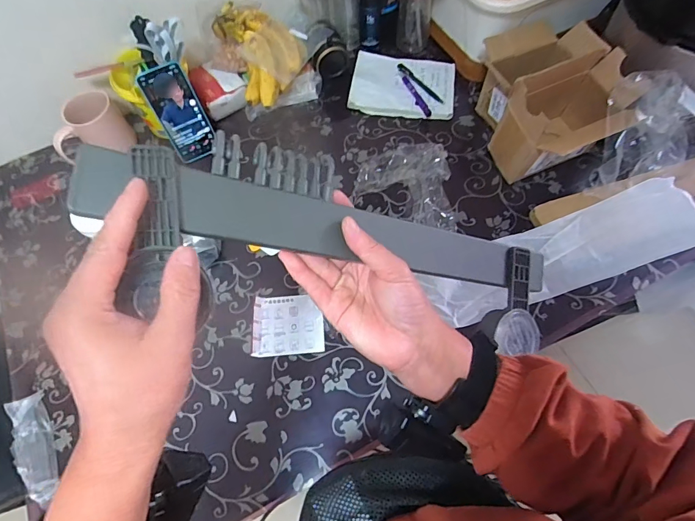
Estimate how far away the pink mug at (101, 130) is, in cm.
77.2
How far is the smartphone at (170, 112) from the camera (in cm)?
74.8
